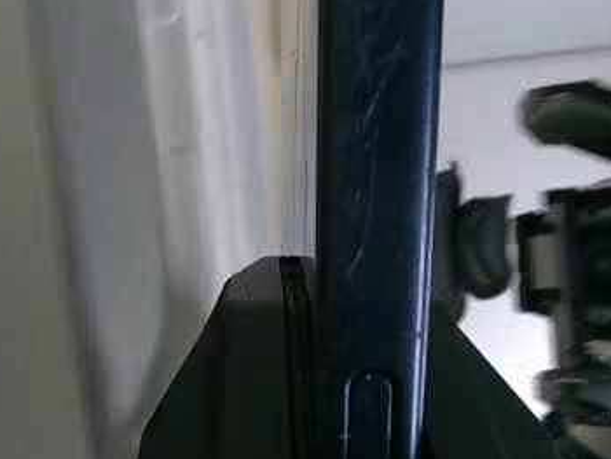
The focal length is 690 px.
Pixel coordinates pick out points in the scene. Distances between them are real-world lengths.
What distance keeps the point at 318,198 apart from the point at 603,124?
199 millimetres

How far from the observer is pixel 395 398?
61 mm

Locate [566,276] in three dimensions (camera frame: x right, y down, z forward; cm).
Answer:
(8.9, 1.6, 24.2)

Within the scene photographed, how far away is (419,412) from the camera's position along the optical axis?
62 mm

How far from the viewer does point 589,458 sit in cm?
35.2

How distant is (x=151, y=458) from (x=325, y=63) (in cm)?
4.0

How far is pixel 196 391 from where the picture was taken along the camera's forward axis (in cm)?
7.0

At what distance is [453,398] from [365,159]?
2.8 cm

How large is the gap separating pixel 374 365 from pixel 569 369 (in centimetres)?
19.3

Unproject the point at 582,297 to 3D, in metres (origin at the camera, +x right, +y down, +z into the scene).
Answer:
(0.093, 0.023, 0.240)

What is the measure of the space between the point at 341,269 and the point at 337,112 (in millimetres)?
13

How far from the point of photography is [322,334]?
6.0cm

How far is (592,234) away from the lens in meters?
0.24

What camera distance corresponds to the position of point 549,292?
0.24 metres

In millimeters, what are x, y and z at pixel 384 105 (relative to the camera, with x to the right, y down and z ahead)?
(7, -11, 59)

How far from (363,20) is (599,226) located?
0.687ft

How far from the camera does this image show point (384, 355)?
61mm

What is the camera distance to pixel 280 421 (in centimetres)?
6.6
